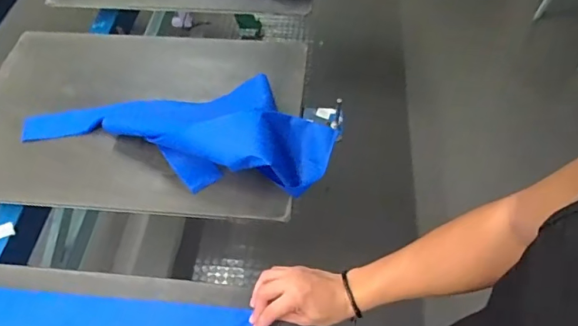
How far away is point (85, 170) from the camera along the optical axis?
75.5cm

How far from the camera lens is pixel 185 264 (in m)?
1.55

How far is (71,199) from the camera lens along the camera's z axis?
72.7cm

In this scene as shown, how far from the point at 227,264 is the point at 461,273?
3.790 ft

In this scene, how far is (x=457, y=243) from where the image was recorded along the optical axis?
0.51 meters

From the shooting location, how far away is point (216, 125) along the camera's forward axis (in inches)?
26.93

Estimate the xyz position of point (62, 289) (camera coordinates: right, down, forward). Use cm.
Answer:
(-31.7, 17.6, 63.3)

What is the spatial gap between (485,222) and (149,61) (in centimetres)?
68.4

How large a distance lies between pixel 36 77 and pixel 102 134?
0.20 metres

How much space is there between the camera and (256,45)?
92.8 centimetres

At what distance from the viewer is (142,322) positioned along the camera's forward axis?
607 millimetres

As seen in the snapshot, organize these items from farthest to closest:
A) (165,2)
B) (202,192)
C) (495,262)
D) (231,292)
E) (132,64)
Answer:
(165,2) > (132,64) > (202,192) > (231,292) > (495,262)

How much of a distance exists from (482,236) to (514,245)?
3.2 cm

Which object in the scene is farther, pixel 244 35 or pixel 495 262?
pixel 244 35

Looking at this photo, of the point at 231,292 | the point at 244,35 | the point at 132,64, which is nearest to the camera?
the point at 231,292

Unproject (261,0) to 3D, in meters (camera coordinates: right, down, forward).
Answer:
(-0.062, -0.362, 1.005)

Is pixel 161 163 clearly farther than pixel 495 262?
Yes

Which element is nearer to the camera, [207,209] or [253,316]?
[253,316]

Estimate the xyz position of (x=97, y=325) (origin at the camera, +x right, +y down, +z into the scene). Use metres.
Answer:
(-0.258, 0.219, 0.608)

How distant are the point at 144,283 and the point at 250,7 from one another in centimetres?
64.0

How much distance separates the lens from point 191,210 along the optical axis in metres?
0.71

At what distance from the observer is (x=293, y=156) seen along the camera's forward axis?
691 mm

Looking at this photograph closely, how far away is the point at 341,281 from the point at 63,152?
52.9 centimetres
